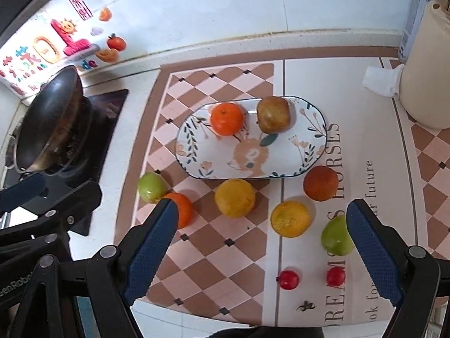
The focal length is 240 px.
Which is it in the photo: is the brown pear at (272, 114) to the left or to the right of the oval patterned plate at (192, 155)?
right

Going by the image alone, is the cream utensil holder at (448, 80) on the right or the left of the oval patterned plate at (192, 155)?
right

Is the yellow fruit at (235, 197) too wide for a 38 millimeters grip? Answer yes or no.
Yes

